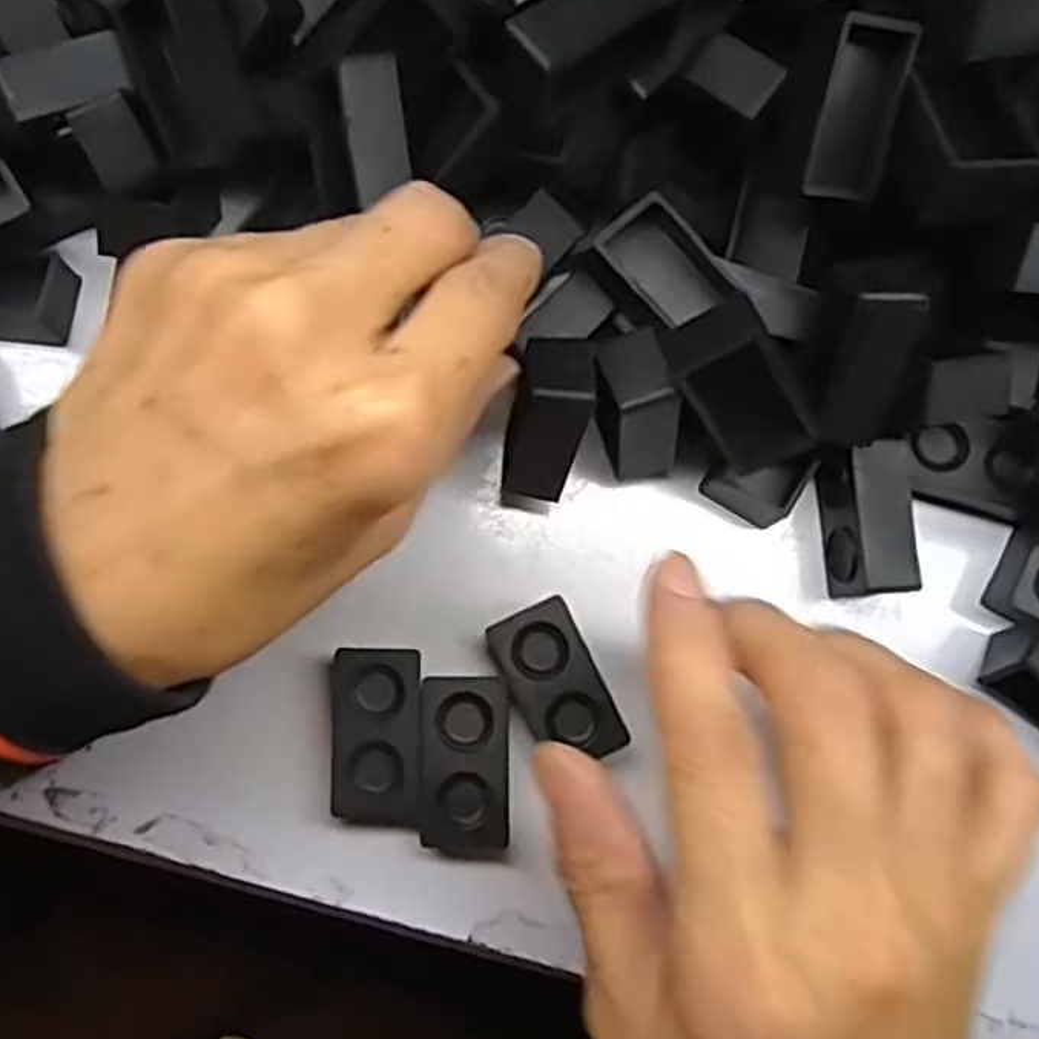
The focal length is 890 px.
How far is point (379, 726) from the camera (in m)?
0.230
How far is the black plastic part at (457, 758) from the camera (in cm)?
23.7
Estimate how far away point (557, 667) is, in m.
0.232
